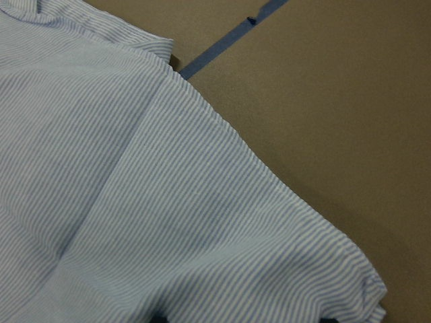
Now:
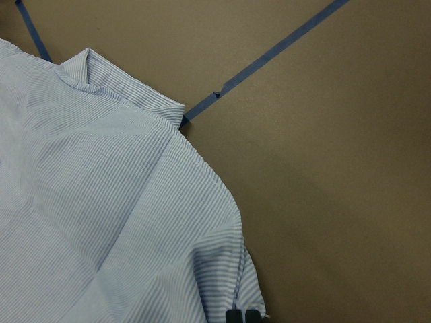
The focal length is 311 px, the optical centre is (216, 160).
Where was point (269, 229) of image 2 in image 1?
[355, 184]
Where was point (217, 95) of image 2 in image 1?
[253, 22]
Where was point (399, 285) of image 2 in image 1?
out of view
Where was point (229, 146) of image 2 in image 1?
[280, 81]
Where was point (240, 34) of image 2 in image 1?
out of view
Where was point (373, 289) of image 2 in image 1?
out of view
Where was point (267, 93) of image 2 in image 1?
[321, 15]
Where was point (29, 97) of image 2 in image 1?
out of view
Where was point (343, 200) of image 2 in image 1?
out of view
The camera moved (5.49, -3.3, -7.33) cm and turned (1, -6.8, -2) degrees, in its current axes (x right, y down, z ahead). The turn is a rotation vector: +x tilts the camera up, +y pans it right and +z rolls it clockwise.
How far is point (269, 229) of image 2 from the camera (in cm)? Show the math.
In image 1: (355, 184)
Lens distortion: small
With the camera's turn undone = (355, 184) rotated by (-1, 6.8, 2) degrees = (401, 197)
Disparity in x = 401 - 269 = 132 px
Pixels from centre = 401 - 216 = 185 px
Depth = (focal length * move right - pixels from centre * move ahead) / disparity = (311 * 5.49 - 185 * (-7.33)) / 132 = (1707.39 - (-1356.05)) / 132 = 3063.44 / 132 = 23.2 cm
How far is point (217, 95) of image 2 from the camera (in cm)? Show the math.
In image 1: (253, 22)
Lens distortion: small
With the camera's turn undone = (253, 22) rotated by (-1, 6.8, 2) degrees = (296, 27)
Disparity in x = 296 - 217 = 79 px
Pixels from centre = 296 - 216 = 80 px
Depth = (focal length * move right - pixels from centre * move ahead) / disparity = (311 * 5.49 - 80 * (-7.33)) / 79 = (1707.39 - (-586.4)) / 79 = 2293.79 / 79 = 29.0 cm
